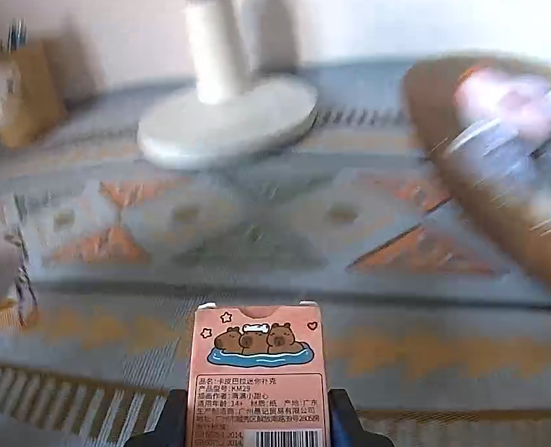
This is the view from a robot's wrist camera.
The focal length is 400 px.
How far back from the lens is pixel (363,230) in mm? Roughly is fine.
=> 226 mm
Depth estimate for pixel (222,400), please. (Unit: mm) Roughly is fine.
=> 100 mm
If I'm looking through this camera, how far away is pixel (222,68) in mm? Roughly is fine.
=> 353 mm
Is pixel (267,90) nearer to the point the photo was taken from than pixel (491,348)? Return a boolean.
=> false
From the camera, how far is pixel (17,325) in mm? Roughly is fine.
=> 195 mm
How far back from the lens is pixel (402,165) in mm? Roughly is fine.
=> 275 mm
